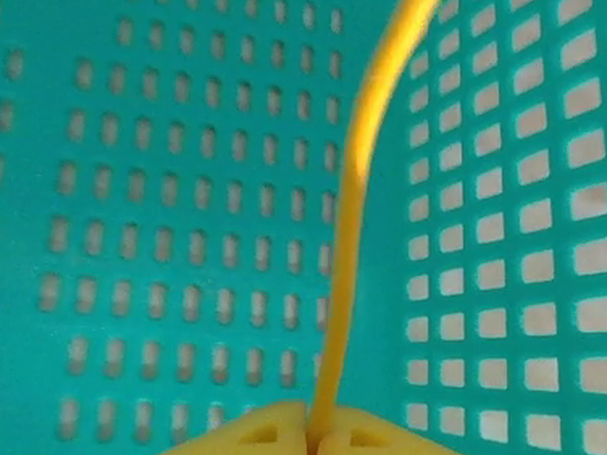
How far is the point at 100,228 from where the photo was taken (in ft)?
0.543

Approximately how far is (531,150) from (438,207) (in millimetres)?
37

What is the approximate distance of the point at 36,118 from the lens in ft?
0.544

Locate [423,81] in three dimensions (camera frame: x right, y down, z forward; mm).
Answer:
(35, -42, 183)

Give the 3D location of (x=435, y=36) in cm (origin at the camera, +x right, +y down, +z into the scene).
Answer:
(3.8, -5.5, 18.0)

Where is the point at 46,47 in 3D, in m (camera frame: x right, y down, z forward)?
(-0.070, -0.049, 0.170)

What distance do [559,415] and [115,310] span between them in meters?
0.106

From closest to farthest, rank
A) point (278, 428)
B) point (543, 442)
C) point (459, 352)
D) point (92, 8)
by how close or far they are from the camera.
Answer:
point (278, 428) → point (543, 442) → point (459, 352) → point (92, 8)

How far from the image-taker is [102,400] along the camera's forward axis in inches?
6.15

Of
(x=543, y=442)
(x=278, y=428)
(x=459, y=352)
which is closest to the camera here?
(x=278, y=428)

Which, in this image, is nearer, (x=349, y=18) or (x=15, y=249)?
(x=15, y=249)

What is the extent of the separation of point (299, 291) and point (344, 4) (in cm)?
8.8

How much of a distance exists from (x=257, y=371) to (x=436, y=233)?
0.060 meters

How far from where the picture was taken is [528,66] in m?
0.142

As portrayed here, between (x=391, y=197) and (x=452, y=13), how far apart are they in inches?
2.13

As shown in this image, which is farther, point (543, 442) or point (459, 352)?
point (459, 352)

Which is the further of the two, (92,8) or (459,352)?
(92,8)

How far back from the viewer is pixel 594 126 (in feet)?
0.394

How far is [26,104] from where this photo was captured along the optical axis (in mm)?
166

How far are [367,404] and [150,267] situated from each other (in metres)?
0.068

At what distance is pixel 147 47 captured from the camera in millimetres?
177

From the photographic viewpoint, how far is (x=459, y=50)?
16.9cm

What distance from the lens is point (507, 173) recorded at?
144 millimetres
